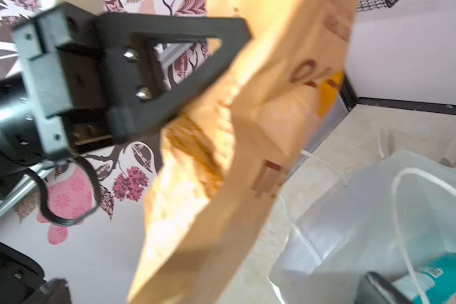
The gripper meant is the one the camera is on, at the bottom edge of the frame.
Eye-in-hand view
Measured from the camera, the teal packet at [453, 278] is 32.7 cm away.
From the hand's current position, the teal packet at [453, 278] is to the right.
